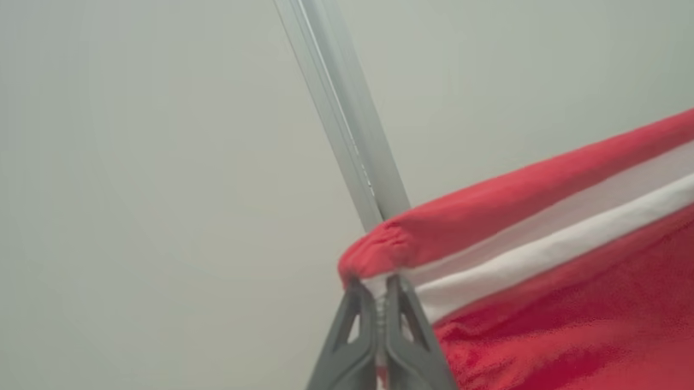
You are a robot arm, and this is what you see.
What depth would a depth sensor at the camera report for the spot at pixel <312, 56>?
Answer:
48.3 centimeters
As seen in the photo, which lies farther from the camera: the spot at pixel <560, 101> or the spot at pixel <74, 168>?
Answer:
the spot at pixel <560, 101>
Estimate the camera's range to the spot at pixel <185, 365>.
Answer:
40.0 centimeters
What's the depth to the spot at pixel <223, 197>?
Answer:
43.2 centimeters
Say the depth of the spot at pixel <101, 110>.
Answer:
39.6 centimeters
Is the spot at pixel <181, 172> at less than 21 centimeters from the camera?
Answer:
no
